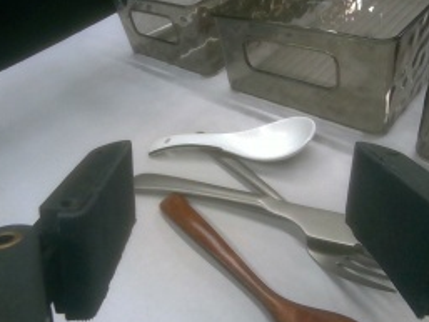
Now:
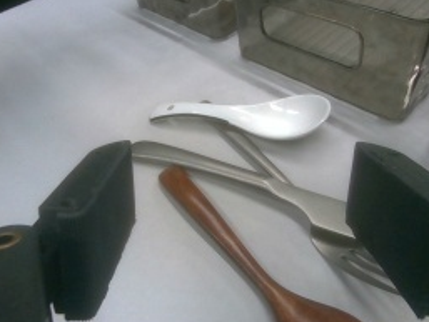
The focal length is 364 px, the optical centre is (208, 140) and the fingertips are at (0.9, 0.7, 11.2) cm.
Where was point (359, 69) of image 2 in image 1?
[338, 89]
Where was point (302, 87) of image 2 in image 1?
[289, 111]
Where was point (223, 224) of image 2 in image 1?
[223, 243]
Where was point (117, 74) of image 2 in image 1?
[116, 114]
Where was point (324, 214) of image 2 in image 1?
[318, 225]
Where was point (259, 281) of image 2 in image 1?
[260, 294]
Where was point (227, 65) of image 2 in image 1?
[219, 98]
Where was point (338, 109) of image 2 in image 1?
[324, 128]
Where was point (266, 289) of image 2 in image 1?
[267, 301]
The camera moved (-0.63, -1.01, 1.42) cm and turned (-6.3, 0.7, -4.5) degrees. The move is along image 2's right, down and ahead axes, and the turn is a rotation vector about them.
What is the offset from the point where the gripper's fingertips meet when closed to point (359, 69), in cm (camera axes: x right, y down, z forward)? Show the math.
Same point in image 1: (338, 89)
Lens distortion: small
Without the rotation = (338, 89) rotated by (6.3, -0.7, 4.5) degrees = (341, 58)
Parallax in x = 341 − 359 = -18 px
Pixels from centre = 341 − 208 = 133 px
Depth = (focal length × move right − pixels from centre × move ahead) ÷ parallax = (364 × (-0.63) − 133 × 1.42) ÷ (-18) = (-229.32 − 188.86) ÷ (-18) = -418.18 ÷ (-18) = 23.2 cm
Right of the camera = (x − centre x) × depth ÷ focal length = (359 − 208) × 23.2 ÷ 364 = 9.6 cm
Down from the camera = (y − centre y) × depth ÷ focal length = (69 − 140) × 23.2 ÷ 364 = -4.5 cm
Offset = (right, down, depth) − fingertips = (9.6, -4.5, 23.2) − (0.9, 0.7, 11.2) = (8.7, -5.2, 12.0) cm
Between the fingers? no
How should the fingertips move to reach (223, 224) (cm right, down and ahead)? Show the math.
Same point in image 1: (223, 243)
Lens distortion: small
Without the rotation = (223, 243) rotated by (6.3, -0.7, 4.5) degrees = (212, 202)
Parallax in y = 202 − 224 = -22 px
Pixels from centre = 202 − 140 = 62 px
Depth = (focal length × move down − pixels from centre × move ahead) ÷ parallax = (364 × (-1.01) − 62 × 1.42) ÷ (-22) = (-367.64 − 88.04) ÷ (-22) = -455.68 ÷ (-22) = 20.7 cm
Right of the camera = (x − centre x) × depth ÷ focal length = (223 − 208) × 20.7 ÷ 364 = 0.9 cm
Down from the camera = (y − centre y) × depth ÷ focal length = (224 − 140) × 20.7 ÷ 364 = 4.8 cm
Offset = (right, down, depth) − fingertips = (0.9, 4.8, 20.7) − (0.9, 0.7, 11.2) = (0.0, 4.1, 9.5) cm
Between the fingers? no
